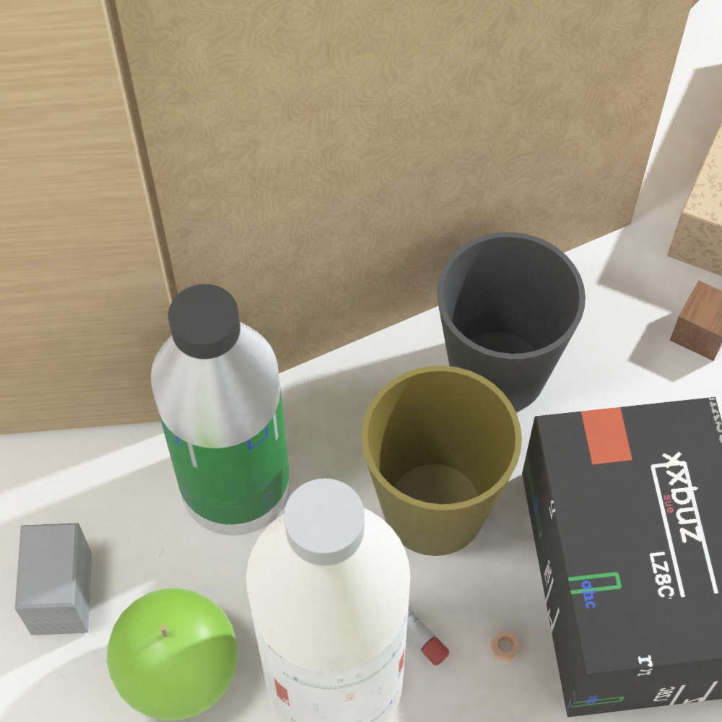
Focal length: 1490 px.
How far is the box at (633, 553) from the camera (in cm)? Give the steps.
Actual size ~ 14.7 cm
Edge pixels: (617, 407), (650, 707)
Size in the image = sqrt((650 - 617)**2 + (707 - 407)**2) = 302 px
Distance from the camera = focal length * actual size / size in the image = 1490 * 14.7 / 302 = 72.5 cm
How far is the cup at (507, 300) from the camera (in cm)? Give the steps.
Actual size ~ 7.7 cm
Edge pixels: (469, 369), (542, 239)
Size in the image = sqrt((542 - 469)**2 + (369 - 239)**2) = 149 px
Distance from the camera = focal length * actual size / size in the image = 1490 * 7.7 / 149 = 77.0 cm
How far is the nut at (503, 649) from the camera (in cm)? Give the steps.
Actual size ~ 1.4 cm
Edge pixels: (502, 660), (507, 632)
Size in the image = sqrt((507 - 502)**2 + (660 - 632)**2) = 28 px
Distance from the camera = focal length * actual size / size in the image = 1490 * 1.4 / 28 = 74.5 cm
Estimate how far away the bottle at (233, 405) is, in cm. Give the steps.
Actual size ~ 5.6 cm
Edge pixels: (161, 424), (280, 394)
Size in the image = sqrt((280 - 161)**2 + (424 - 394)**2) = 123 px
Distance from the camera = focal length * actual size / size in the image = 1490 * 5.6 / 123 = 67.8 cm
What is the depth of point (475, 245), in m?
0.763
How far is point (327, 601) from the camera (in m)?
0.576
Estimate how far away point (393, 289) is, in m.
0.802
